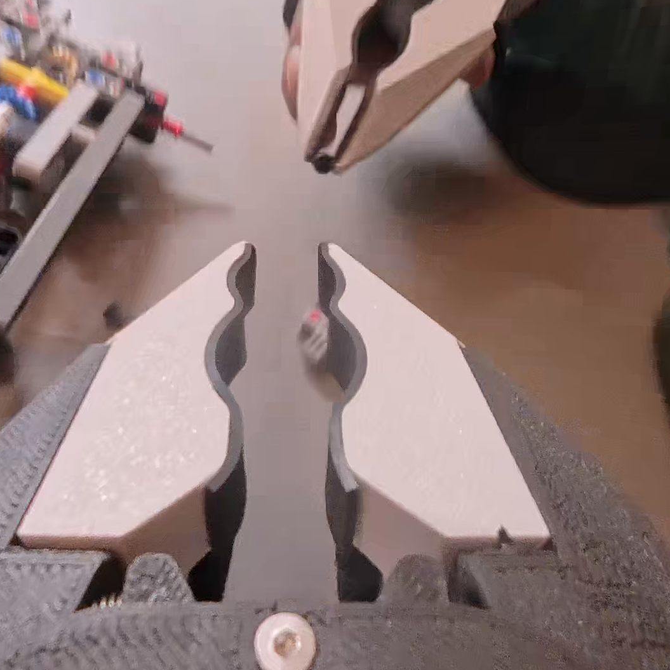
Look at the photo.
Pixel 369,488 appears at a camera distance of 3 in.
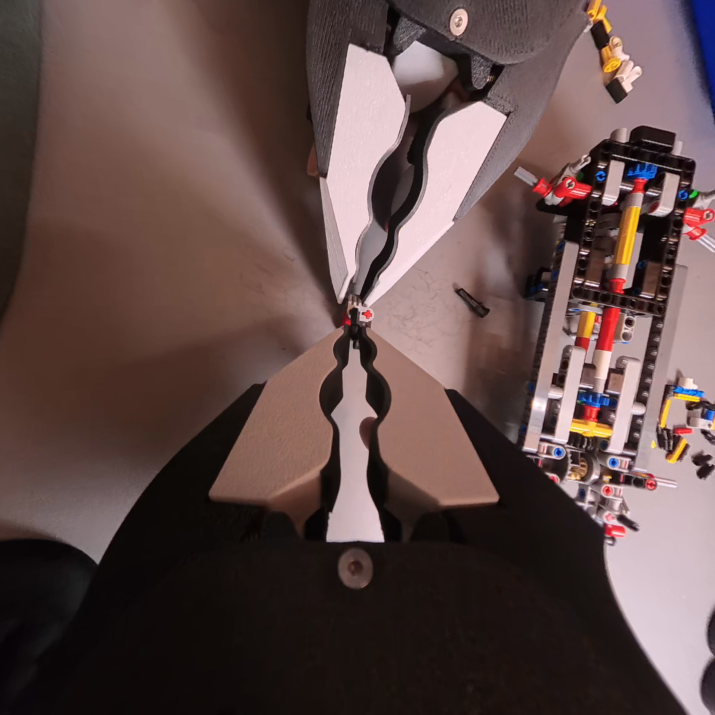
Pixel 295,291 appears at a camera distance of 7 in.
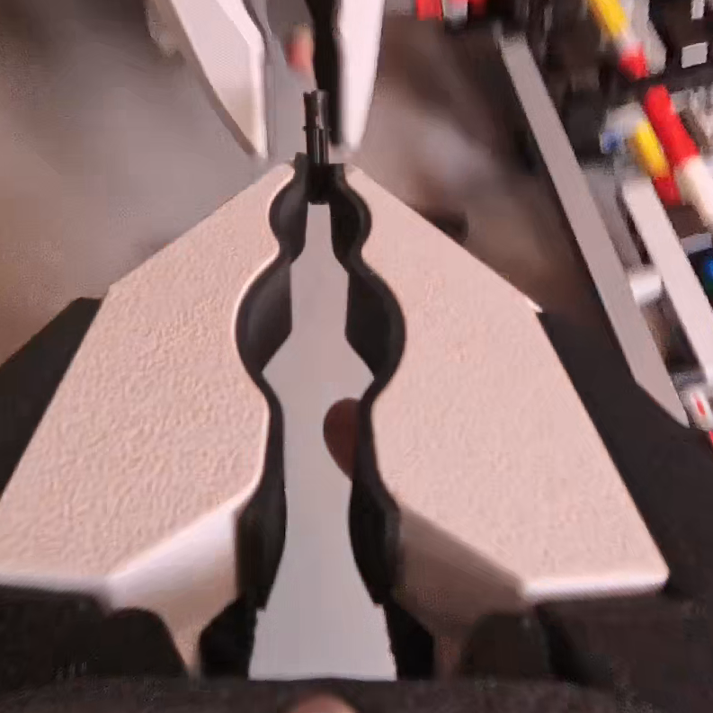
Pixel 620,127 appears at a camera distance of 8 in.
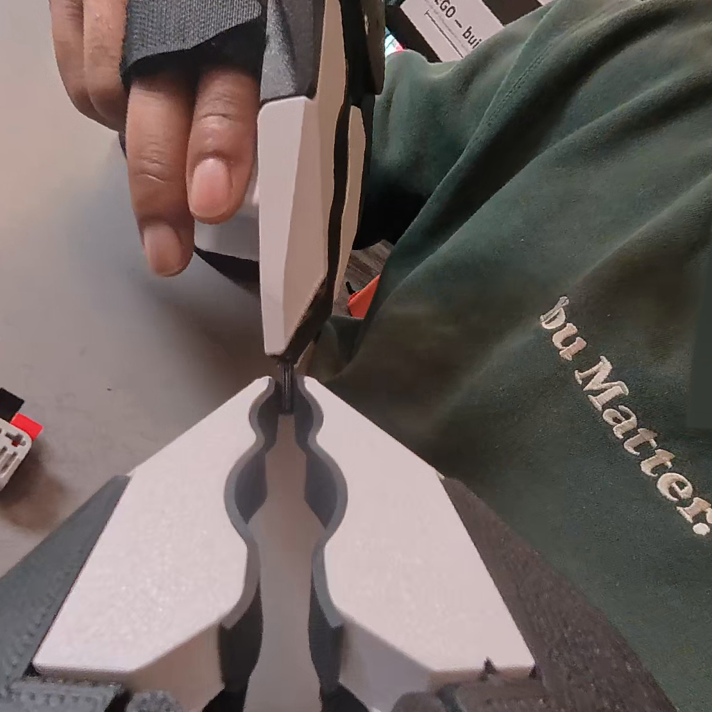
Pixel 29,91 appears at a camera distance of 11 in.
